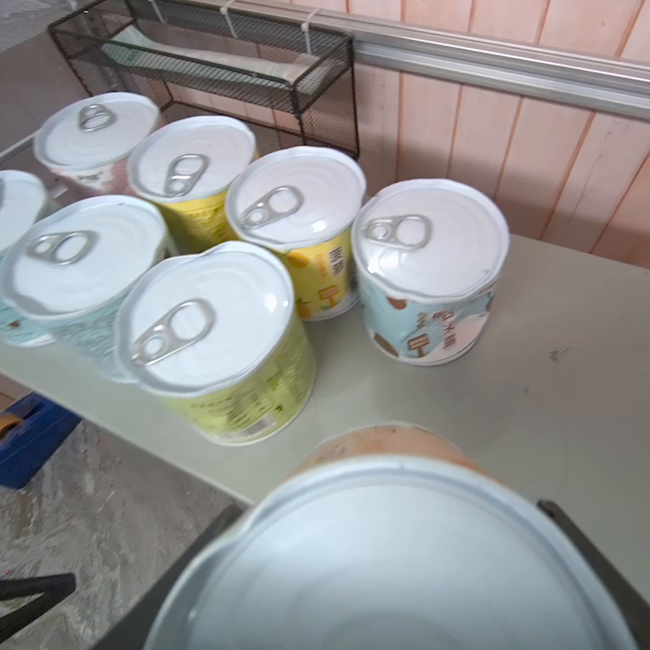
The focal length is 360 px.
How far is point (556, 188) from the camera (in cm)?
44.9
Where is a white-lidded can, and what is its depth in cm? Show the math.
Location: (78, 260)
Edge pixels: (61, 342), (102, 197)
Apparent span = √((102 - 61)² + (342 - 197)²) = 151 px
Physical span ≈ 7.7 cm
Distance from the camera = focal length · physical span / apparent span = 360 · 7.7 / 151 = 18.4 cm
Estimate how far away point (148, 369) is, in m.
0.145
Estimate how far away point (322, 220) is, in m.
0.185
